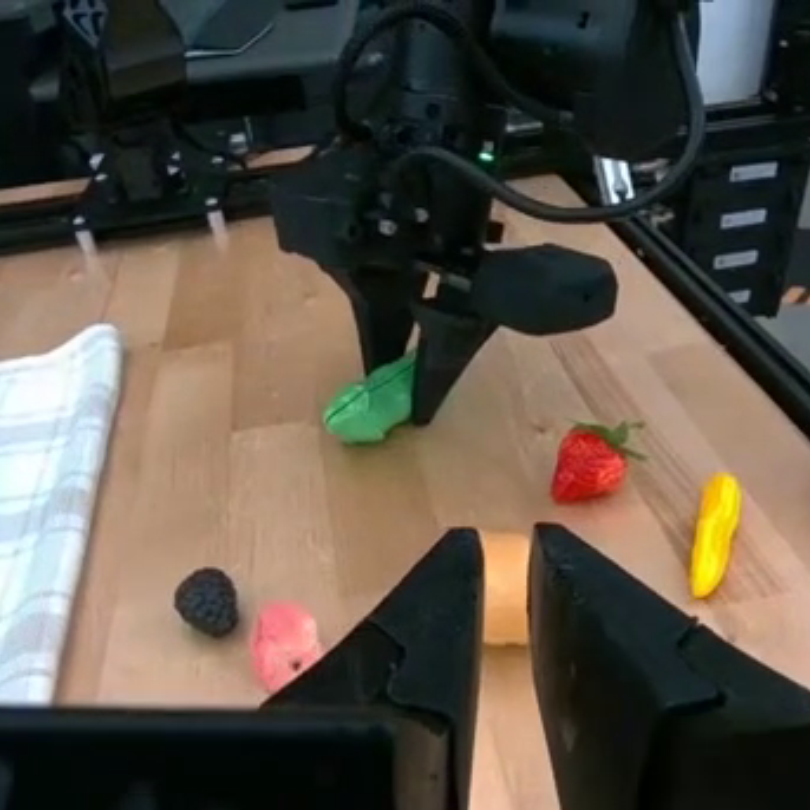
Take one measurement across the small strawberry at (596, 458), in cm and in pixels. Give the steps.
Actual span ≈ 3.1 cm
Endpoints: (596, 426), (596, 497)
Span in the image = 497 - 426 = 71 px
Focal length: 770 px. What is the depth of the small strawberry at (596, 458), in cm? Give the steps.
Depth = focal length × actual span / span in the image = 770 × 3.1 / 71 = 33.6 cm
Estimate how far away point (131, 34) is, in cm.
53.6
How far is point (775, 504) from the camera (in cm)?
33.9
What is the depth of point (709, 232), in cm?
72.4
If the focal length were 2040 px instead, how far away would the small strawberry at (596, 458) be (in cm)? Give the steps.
Depth = focal length × actual span / span in the image = 2040 × 3.1 / 71 = 89.1 cm
